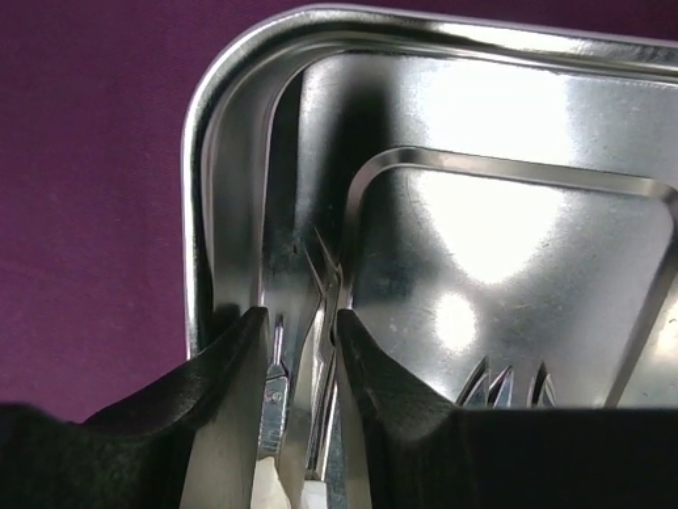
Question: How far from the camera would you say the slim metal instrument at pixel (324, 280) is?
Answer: 6.2 in

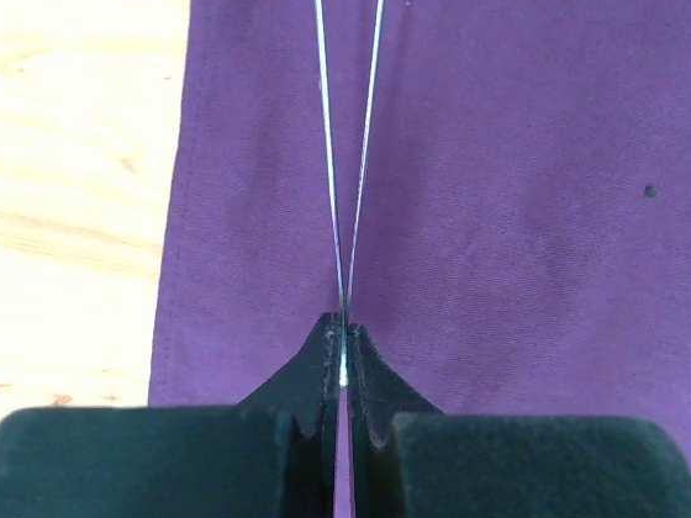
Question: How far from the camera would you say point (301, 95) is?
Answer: 5.7 in

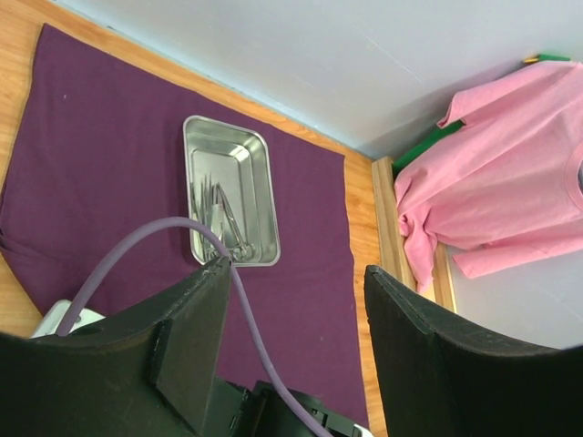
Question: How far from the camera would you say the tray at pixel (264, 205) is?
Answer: 24.4 in

